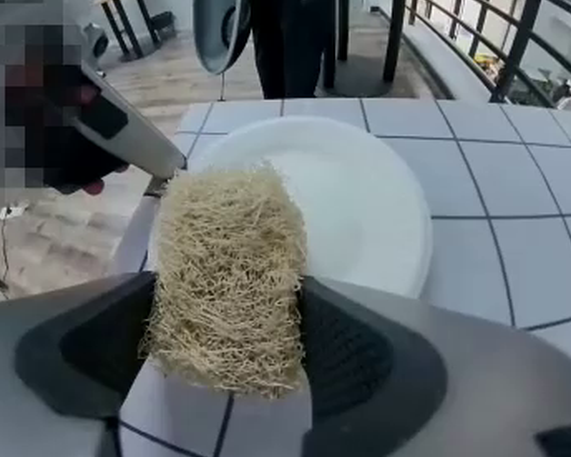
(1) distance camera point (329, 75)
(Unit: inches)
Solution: Point (329, 75) appears at a camera distance of 52.5in.
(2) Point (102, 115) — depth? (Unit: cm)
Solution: From the viewpoint of this photo, point (102, 115) is 10.5cm away.
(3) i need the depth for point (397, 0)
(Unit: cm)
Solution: From the lens, point (397, 0) is about 96.5cm away.
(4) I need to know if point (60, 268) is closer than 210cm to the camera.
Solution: Yep
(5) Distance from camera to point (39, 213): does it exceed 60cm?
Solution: Yep
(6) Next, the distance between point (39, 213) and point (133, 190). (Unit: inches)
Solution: Straight-line distance, point (39, 213) to point (133, 190): 27.4in.
